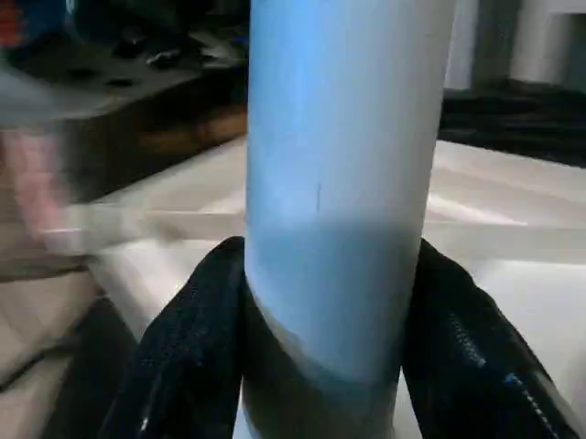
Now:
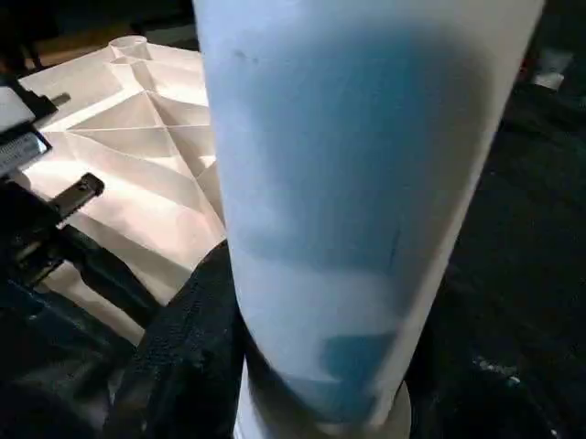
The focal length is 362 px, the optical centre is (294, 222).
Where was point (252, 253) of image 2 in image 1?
moved
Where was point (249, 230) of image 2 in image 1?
moved
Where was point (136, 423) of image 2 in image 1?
on the gripper
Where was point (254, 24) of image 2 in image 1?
moved
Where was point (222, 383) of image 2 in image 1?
on the gripper
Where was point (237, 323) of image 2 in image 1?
on the gripper
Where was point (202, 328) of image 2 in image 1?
on the gripper
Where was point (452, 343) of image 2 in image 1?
on the gripper
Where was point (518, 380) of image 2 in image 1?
on the gripper
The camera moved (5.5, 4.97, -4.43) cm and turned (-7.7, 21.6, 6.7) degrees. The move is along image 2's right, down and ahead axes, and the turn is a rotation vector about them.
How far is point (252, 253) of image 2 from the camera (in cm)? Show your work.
Same point in image 1: it moved, so can't triangulate
Depth ~ 6.3 cm
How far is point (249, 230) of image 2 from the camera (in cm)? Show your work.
Same point in image 1: it moved, so can't triangulate
Depth ~ 6.0 cm
